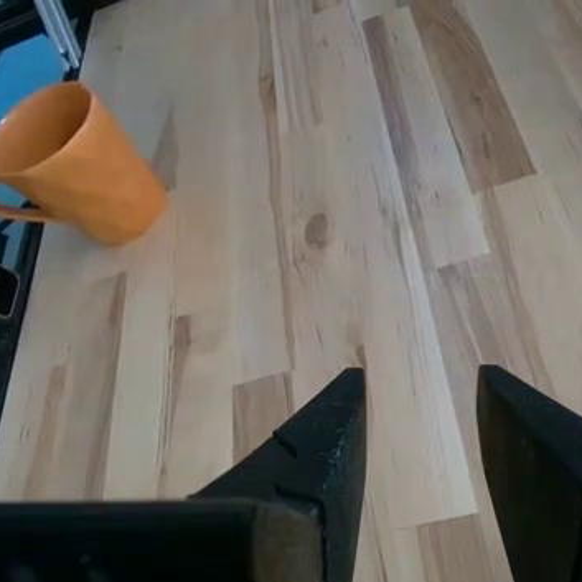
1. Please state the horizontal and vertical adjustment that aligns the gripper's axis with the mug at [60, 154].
Left 21.4 cm / up 2.2 cm
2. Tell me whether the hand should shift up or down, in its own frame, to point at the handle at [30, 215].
Down
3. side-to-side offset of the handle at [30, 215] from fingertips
Left 27.2 cm
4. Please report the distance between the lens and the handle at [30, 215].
40.5 cm
